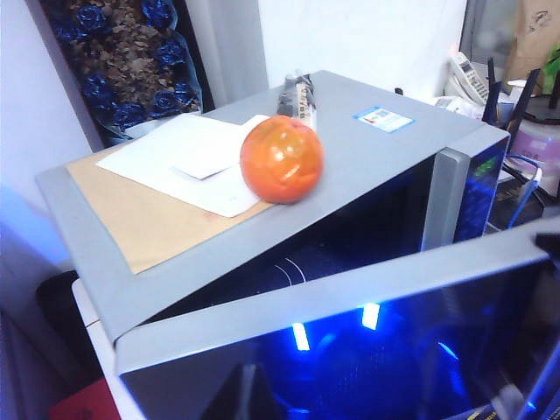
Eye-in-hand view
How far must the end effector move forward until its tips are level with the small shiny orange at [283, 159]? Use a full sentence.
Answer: The gripper's remaining advance to be level with the small shiny orange at [283, 159] is 0.248m.
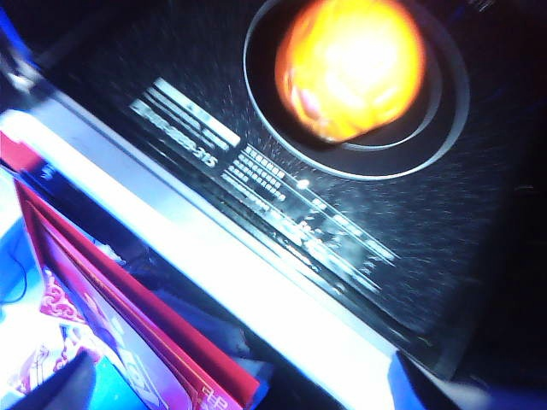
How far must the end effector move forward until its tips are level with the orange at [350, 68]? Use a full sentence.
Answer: The gripper's remaining advance to be level with the orange at [350, 68] is 0.130m.
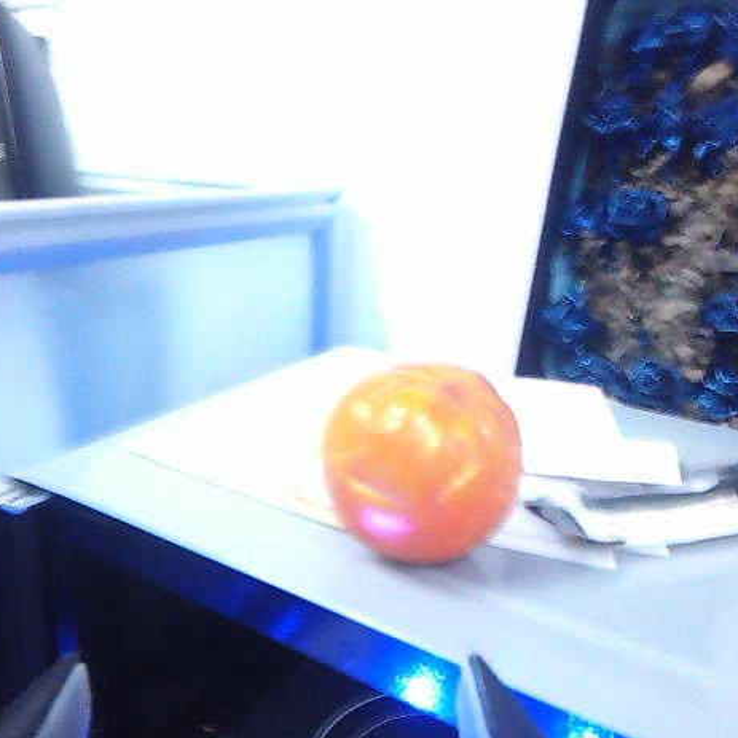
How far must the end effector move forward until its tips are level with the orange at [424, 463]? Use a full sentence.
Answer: The gripper's remaining advance to be level with the orange at [424, 463] is 0.135m.
